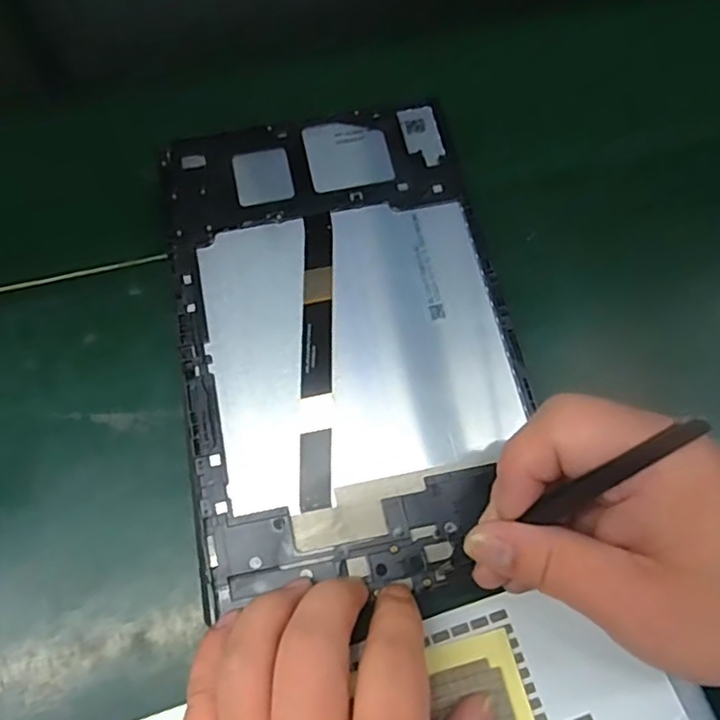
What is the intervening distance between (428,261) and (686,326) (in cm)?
12.9

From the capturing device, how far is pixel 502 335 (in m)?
0.288

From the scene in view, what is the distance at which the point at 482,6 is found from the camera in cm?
112.5

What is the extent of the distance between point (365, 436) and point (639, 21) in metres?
1.012

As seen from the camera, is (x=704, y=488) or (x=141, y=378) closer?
(x=704, y=488)

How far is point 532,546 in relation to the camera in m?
0.205

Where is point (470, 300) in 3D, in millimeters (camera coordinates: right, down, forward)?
(52, -28, 292)

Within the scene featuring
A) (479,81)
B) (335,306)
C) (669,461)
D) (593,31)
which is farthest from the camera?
(479,81)

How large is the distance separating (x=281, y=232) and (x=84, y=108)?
31.90 inches

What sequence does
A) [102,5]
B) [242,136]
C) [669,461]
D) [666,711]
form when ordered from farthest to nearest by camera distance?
[102,5] → [242,136] → [666,711] → [669,461]

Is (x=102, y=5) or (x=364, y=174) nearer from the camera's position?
(x=364, y=174)

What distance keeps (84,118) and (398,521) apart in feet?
3.049

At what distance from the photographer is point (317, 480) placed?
0.262 m

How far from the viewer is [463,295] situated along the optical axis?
0.961 ft

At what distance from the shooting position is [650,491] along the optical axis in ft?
0.611

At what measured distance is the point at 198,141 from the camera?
0.324 m

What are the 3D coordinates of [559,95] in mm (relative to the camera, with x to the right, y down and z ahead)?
(371, -493, 1172)

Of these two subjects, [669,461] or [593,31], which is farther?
[593,31]

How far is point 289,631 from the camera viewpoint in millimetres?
205

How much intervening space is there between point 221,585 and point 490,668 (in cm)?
11.0

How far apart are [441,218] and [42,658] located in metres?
0.263

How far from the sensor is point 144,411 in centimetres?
28.7

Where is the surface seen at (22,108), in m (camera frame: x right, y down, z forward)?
(-0.494, -0.368, 0.900)
